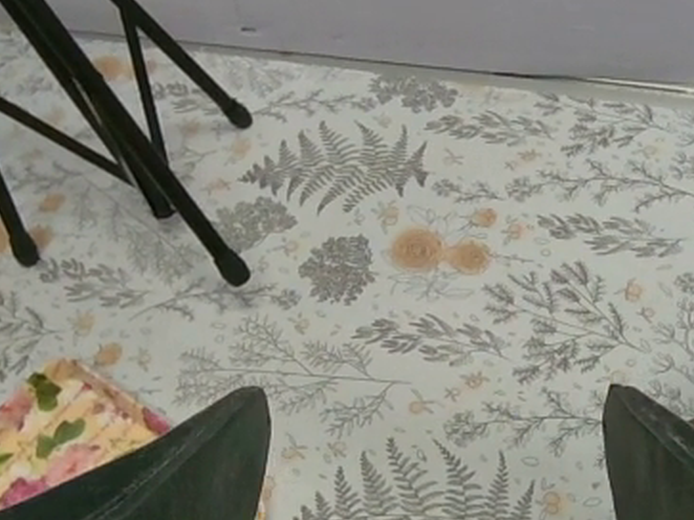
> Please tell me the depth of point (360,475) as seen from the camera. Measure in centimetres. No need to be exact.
Estimated at 47 cm.
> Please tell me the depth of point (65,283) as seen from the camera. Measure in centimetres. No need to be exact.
Estimated at 62 cm.
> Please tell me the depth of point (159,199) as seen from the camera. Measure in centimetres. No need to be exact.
Estimated at 59 cm.
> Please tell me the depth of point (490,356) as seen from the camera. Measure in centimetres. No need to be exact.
Estimated at 50 cm.
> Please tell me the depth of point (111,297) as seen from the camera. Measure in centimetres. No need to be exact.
Estimated at 60 cm.
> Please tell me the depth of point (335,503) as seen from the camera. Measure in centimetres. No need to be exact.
Estimated at 47 cm.
